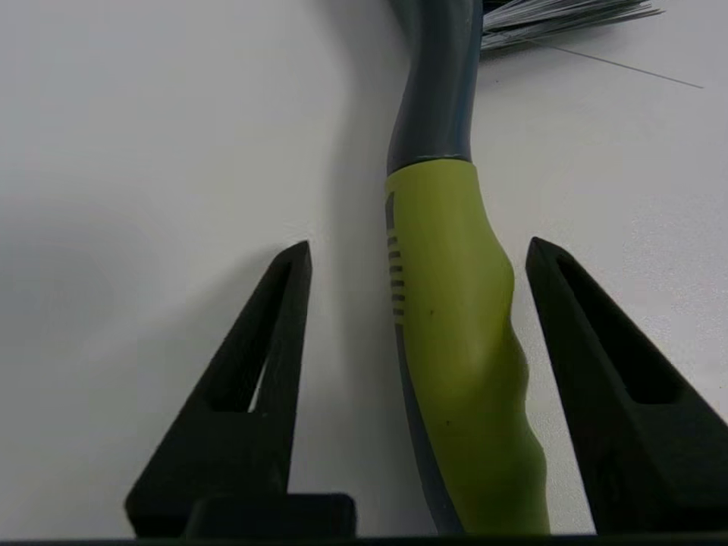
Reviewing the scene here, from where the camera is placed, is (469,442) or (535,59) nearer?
(469,442)

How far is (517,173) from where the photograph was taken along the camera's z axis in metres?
0.145

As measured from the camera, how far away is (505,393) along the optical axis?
0.348 ft

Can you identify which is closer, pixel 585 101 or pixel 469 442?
pixel 469 442

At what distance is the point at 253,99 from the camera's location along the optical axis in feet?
0.488

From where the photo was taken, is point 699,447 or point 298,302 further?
point 298,302

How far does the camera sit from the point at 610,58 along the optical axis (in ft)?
0.496

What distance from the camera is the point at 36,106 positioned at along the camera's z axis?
0.149m

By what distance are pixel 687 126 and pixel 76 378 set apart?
0.195 meters

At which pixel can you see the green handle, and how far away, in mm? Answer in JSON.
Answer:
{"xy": [459, 342], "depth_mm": 106}

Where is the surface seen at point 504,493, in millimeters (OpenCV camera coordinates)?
(31, 48, 104)

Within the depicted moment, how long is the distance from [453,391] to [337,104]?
0.302 ft

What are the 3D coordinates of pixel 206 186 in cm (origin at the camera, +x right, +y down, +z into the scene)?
(-4.6, -2.5, 14.5)

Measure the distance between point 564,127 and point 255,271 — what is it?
103mm

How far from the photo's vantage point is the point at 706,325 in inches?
5.40

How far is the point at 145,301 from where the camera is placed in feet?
0.458

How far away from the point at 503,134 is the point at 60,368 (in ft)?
0.470

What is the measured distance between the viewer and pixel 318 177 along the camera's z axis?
0.145 m
